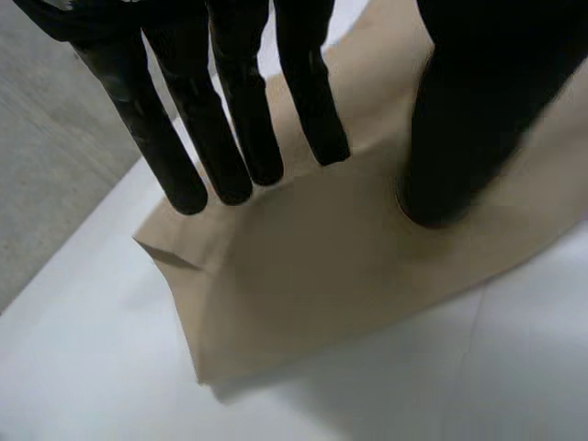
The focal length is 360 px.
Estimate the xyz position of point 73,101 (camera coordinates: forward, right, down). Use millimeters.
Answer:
(502, -310, -172)

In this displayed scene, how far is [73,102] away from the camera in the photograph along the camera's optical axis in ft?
1.647

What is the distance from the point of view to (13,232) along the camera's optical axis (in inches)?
18.23

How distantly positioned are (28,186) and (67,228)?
72 millimetres

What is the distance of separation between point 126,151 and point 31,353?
329 millimetres

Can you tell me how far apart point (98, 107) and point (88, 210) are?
0.151m

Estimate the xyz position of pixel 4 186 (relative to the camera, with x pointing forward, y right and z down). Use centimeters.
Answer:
(45.5, -37.0, -4.8)

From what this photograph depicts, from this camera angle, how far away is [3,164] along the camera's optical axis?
17.83 inches

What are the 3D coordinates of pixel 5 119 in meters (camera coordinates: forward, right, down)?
(0.452, -0.367, -0.131)

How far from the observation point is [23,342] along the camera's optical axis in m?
0.340

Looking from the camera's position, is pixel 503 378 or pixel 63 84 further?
pixel 63 84

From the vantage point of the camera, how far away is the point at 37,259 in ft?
1.576

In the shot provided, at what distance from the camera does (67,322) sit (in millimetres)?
322

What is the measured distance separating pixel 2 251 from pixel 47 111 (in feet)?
0.631

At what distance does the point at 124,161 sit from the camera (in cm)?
55.1

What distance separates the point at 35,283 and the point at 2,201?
11.4 cm

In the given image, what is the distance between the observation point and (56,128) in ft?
1.607

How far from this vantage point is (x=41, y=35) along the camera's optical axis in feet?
1.556

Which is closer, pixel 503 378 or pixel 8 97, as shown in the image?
pixel 503 378

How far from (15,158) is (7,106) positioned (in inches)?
2.59
